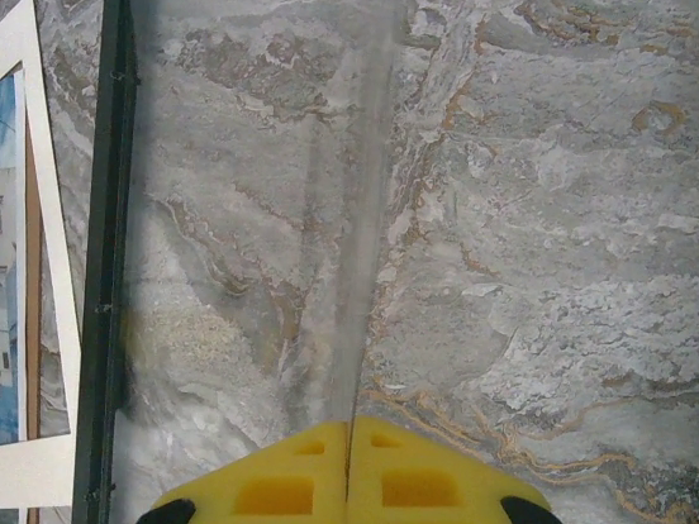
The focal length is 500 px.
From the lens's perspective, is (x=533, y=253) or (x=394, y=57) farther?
(x=394, y=57)

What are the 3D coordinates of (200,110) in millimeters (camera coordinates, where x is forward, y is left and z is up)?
(288, 88, 89)

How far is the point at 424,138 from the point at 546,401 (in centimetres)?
11.7

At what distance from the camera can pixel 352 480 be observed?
6.9 cm

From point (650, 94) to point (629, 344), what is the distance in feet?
0.286

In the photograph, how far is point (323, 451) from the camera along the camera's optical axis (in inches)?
3.09

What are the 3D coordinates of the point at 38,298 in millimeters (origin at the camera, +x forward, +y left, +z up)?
(382, 244, -28)

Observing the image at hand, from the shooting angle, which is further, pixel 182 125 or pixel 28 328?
pixel 28 328

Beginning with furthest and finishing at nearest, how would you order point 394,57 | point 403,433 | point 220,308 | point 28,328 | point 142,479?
point 28,328, point 142,479, point 220,308, point 394,57, point 403,433

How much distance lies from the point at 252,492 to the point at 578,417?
149 mm

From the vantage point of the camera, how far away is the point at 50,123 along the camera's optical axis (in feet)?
1.237

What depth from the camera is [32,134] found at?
38.8cm

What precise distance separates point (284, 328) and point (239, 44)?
15.9 cm

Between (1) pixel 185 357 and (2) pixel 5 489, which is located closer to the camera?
(1) pixel 185 357

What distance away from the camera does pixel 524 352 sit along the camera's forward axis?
0.192 m

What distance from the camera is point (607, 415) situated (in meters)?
0.177

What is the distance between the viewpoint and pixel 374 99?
227 mm

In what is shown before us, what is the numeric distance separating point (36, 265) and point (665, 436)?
41.8cm

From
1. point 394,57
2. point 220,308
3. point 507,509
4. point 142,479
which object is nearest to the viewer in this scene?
point 507,509

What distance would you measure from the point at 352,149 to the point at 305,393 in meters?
0.121

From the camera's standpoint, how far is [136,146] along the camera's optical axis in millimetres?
319

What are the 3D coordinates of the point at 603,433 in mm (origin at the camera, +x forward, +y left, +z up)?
(177, -91, -61)

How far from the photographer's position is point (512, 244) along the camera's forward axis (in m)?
0.195
